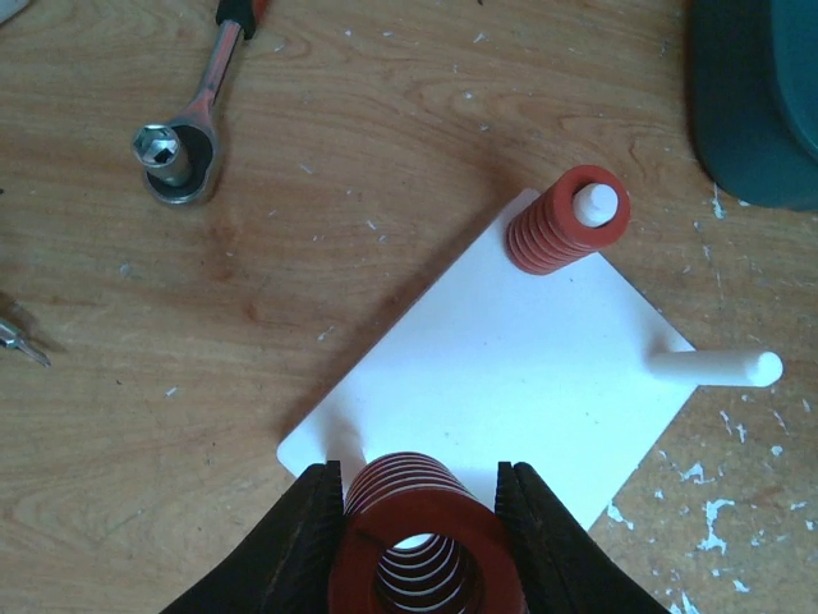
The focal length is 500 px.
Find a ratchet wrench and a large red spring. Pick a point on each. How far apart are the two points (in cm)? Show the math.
Ratchet wrench: pixel (177, 150), depth ≈ 18.0 cm
Large red spring: pixel (555, 230), depth ≈ 17.3 cm
Offset in the image plane ≈ 13.9 cm
Depth offset = 18.0 − 17.3 = 0.7 cm
Straight-line distance = √(offset in the image plane² + depth offset²) = √(13.9² + 0.7²) = 13.9 cm
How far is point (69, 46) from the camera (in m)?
0.213
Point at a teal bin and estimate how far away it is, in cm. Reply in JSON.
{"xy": [754, 47], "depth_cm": 20.5}
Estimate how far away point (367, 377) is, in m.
0.203
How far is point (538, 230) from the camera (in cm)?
18.4
